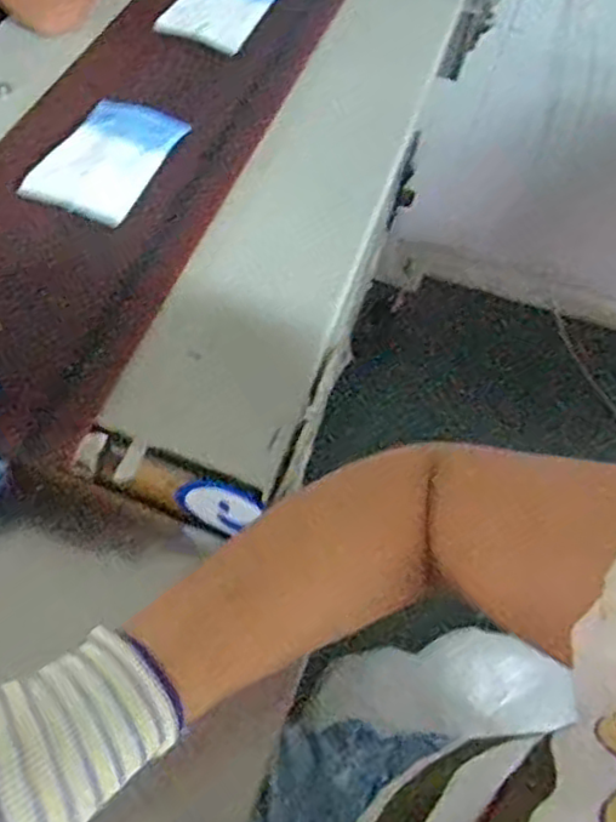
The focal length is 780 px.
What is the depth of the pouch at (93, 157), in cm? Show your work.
Endpoints: (17, 191), (190, 129)
True size ≈ 15.3 cm
Size in the image = sqrt((190 - 17)^2 + (191 - 129)^2) = 184 px
Distance from the camera = focal length * true size / size in the image = 780 * 15.3 / 184 = 64.9 cm
